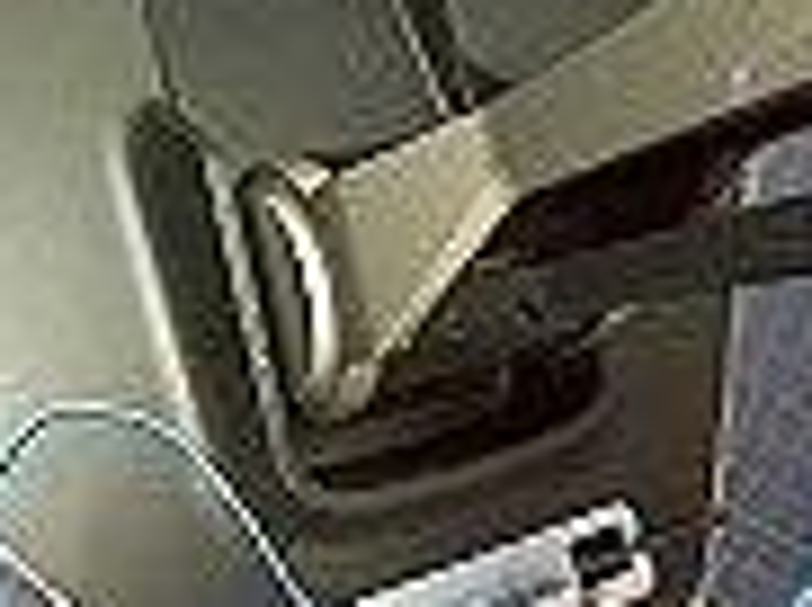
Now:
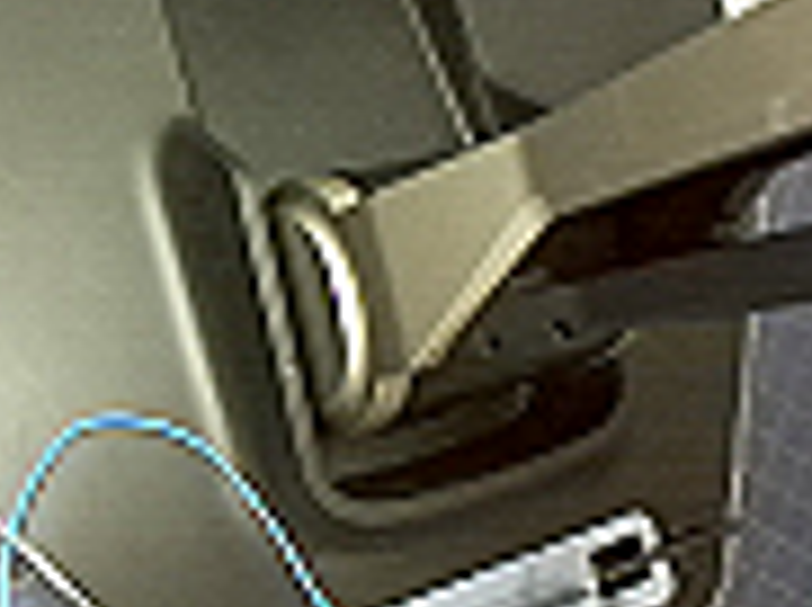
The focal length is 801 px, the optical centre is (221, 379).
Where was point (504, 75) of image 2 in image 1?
[485, 59]
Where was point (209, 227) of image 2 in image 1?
[182, 211]
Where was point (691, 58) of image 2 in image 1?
[657, 26]
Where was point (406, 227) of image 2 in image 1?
[373, 208]
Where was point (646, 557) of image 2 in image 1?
[628, 549]
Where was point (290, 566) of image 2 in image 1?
[263, 557]
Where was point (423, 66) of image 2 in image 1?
[405, 50]
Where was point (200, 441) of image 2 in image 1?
[174, 432]
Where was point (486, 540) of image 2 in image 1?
[462, 530]
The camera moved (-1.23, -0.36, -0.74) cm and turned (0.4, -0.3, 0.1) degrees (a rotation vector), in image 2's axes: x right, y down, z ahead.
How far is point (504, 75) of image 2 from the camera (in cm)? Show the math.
In image 1: (485, 59)
Lens distortion: small
Without the rotation = (485, 59) rotated by (-0.4, 0.3, -0.1) degrees = (488, 64)
Parallax in x = 488 - 504 = -16 px
Pixels from centre = 488 - 221 = 267 px
Depth = (focal length * move right - pixels from centre * move ahead) / parallax = (801 * (-1.23) - 267 * (-0.74)) / (-16) = (-985.23 - (-197.58)) / (-16) = -787.65 / (-16) = 49.2 cm
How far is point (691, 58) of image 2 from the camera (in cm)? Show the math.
In image 1: (657, 26)
Lens distortion: small
Without the rotation = (657, 26) rotated by (-0.4, 0.3, -0.1) degrees = (660, 31)
Parallax in x = 660 - 691 = -31 px
Pixels from centre = 660 - 221 = 439 px
Depth = (focal length * move right - pixels from centre * move ahead) / parallax = (801 * (-1.23) - 439 * (-0.74)) / (-31) = (-985.23 - (-324.86)) / (-31) = -660.37 / (-31) = 21.3 cm
